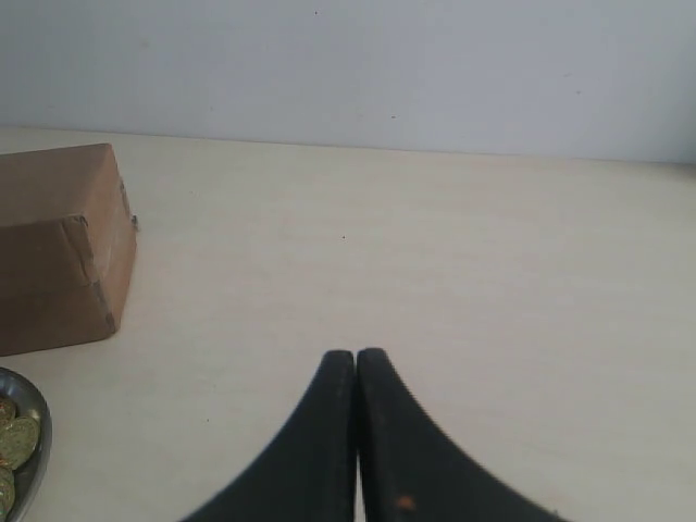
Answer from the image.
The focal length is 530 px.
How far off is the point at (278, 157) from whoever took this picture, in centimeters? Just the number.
66.6
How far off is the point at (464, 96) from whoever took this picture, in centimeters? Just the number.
61.9
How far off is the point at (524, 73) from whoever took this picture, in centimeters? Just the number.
59.2
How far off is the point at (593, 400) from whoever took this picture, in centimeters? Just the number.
34.1
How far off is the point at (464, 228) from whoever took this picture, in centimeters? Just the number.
51.4
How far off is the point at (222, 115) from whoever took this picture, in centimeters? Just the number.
69.9
